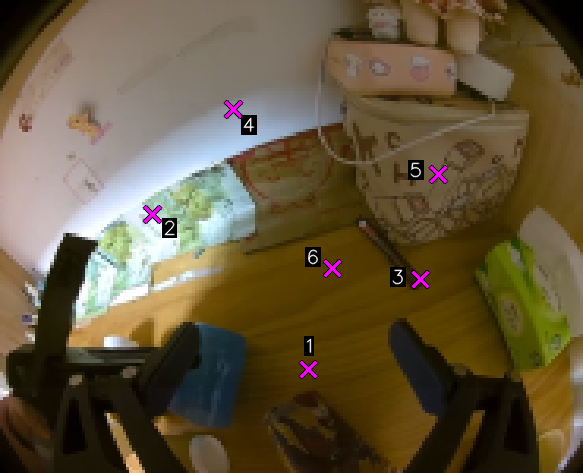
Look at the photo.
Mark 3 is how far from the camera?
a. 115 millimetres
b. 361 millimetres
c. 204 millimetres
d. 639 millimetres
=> c
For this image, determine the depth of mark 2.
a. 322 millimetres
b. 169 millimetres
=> a
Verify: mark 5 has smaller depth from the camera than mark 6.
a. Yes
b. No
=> a
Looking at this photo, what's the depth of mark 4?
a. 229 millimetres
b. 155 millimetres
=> a
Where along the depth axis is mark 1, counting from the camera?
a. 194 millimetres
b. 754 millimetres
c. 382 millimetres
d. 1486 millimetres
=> a
